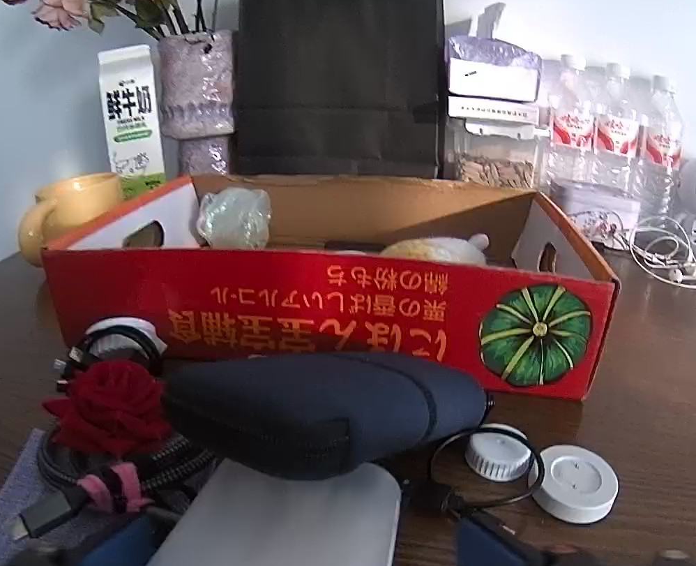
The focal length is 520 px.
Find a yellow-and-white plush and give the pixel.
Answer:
(437, 250)

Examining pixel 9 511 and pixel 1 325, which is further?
pixel 1 325

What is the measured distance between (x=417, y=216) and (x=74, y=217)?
328 mm

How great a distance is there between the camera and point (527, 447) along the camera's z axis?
0.207 m

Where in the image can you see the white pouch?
(277, 562)

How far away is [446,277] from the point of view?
248mm

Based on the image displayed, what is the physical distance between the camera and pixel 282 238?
19.50 inches

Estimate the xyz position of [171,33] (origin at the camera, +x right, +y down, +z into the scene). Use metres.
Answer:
(-0.221, -0.346, 0.612)

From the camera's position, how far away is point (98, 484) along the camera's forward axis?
0.531 ft

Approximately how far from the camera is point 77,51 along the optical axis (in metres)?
0.780

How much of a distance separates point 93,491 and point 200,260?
13.6 cm

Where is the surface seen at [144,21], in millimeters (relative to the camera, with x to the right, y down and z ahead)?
(-262, -372, 609)

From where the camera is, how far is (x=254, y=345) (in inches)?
11.12

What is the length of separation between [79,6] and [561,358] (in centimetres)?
66.8

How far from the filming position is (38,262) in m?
0.439

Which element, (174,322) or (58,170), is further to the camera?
(58,170)

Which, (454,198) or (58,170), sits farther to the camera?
(58,170)

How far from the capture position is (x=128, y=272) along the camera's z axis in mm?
274

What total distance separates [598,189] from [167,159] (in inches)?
22.53
